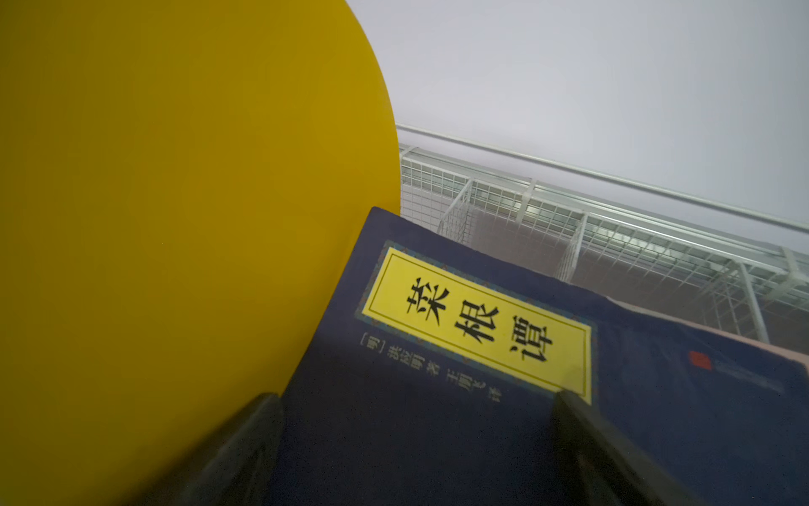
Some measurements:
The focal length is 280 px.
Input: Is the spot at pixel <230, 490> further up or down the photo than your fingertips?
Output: The spot at pixel <230, 490> is further down in the photo.
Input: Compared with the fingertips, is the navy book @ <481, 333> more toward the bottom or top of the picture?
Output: The navy book @ <481, 333> is closer to the top edge than the fingertips.
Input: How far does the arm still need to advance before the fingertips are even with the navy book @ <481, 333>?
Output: Roughly 2.4 cm ahead of the tips.
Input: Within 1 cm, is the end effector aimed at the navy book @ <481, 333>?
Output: No
